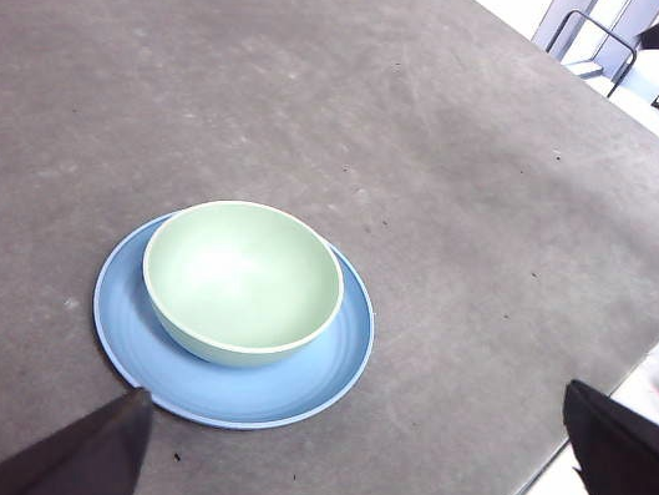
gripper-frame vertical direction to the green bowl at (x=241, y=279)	Down
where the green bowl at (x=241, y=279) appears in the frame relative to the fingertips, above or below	Above
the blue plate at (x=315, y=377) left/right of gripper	Left
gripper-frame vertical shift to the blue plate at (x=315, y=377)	Down 0.15m
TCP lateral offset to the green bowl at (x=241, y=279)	Left 0.10m
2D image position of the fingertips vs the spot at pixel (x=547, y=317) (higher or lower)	Lower
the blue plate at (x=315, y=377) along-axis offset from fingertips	0.25m
